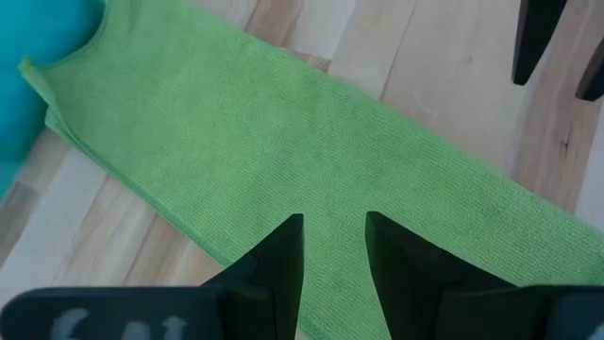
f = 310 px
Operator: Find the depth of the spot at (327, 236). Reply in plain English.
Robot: Depth: 202 mm.
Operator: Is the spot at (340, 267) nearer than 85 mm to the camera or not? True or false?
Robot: False
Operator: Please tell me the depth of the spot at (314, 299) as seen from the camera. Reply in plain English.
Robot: About 194 mm from the camera.
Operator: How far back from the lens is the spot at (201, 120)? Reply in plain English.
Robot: It's about 240 mm away.
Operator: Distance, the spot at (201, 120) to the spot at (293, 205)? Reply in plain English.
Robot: approx 101 mm
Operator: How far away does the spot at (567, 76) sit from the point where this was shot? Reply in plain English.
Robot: Around 209 mm.
